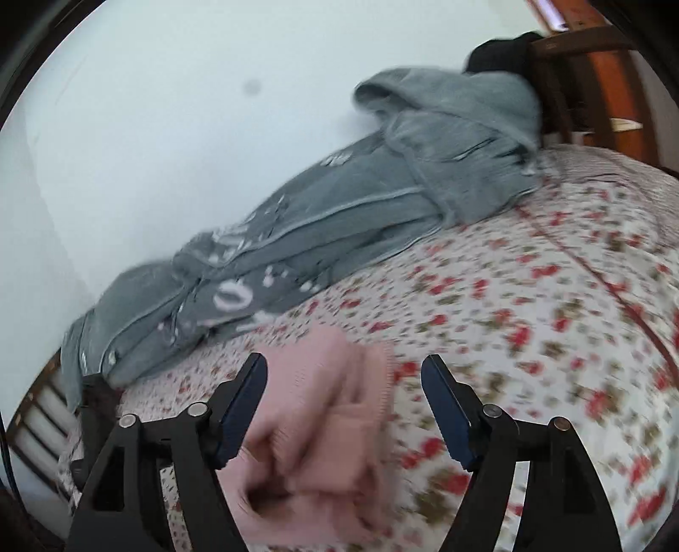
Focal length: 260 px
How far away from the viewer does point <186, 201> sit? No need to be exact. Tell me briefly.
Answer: The image puts point <186, 201> at a depth of 30 in.
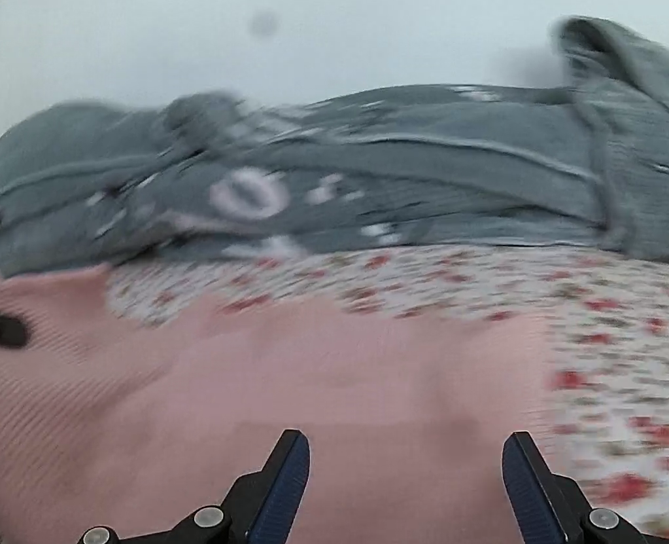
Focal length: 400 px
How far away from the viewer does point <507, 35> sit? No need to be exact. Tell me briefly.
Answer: The image puts point <507, 35> at a depth of 27 in.
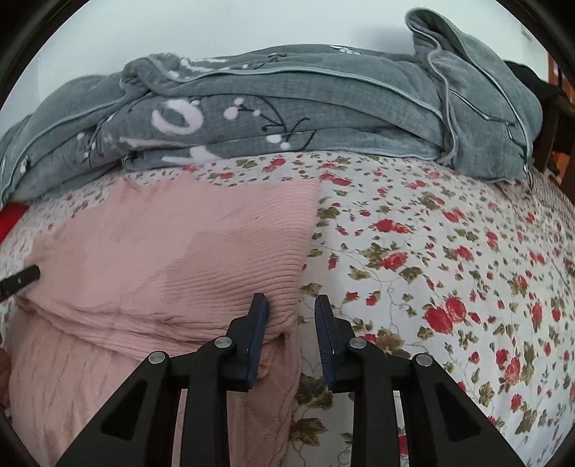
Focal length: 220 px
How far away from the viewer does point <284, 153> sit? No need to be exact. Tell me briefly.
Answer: The image puts point <284, 153> at a depth of 12 in.
